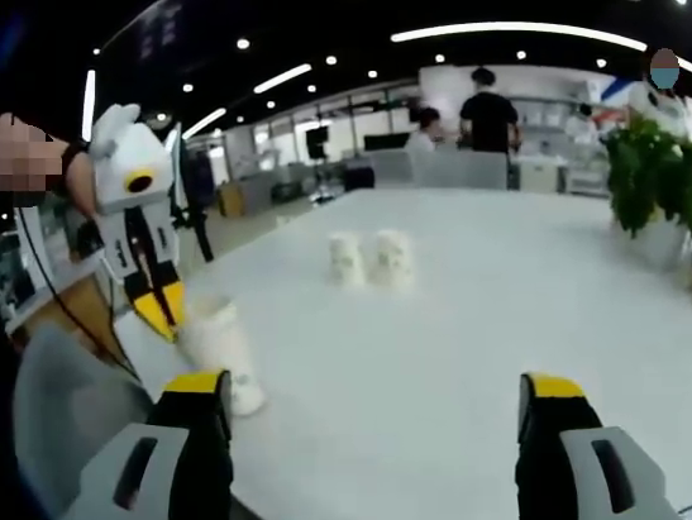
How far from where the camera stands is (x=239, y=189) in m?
4.876

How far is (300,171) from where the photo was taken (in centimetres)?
557.1

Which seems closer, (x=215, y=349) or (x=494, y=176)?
(x=215, y=349)

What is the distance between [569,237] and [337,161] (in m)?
5.473

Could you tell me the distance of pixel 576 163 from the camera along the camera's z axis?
1.839m

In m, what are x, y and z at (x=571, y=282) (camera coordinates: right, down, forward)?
(0.356, 0.038, 0.317)

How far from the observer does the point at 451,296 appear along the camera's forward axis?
0.366 m

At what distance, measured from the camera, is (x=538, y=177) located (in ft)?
6.887

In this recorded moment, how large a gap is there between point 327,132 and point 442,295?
4.686m

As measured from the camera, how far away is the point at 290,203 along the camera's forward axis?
5566mm

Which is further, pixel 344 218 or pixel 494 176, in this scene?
pixel 494 176

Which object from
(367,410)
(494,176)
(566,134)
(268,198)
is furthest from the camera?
(268,198)

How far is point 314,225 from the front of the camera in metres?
0.839

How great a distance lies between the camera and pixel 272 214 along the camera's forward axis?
4943 millimetres

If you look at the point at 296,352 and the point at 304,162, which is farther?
the point at 304,162

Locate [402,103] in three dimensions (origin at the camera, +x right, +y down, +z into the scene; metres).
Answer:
(1.072, -3.144, 4.639)

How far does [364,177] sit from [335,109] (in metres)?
2.095

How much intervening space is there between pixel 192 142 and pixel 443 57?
5500mm

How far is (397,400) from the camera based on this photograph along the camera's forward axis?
227 mm

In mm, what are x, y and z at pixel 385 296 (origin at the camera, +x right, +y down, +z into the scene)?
(59, 55, 399)

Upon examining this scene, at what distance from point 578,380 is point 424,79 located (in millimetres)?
5420

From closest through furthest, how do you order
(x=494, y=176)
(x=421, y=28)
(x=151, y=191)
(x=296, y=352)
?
(x=151, y=191)
(x=296, y=352)
(x=494, y=176)
(x=421, y=28)

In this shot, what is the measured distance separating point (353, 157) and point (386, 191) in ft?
13.868
